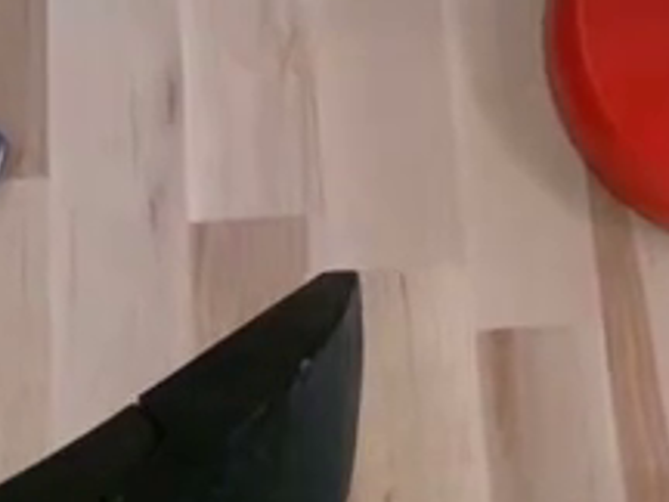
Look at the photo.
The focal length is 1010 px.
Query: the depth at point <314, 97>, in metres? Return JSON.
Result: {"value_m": 0.345}
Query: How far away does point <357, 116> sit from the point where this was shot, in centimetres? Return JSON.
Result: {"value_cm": 34.4}
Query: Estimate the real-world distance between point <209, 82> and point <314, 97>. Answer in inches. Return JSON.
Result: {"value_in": 1.4}
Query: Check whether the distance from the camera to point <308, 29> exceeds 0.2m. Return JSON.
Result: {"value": true}
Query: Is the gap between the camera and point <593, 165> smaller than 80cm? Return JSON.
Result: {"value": true}
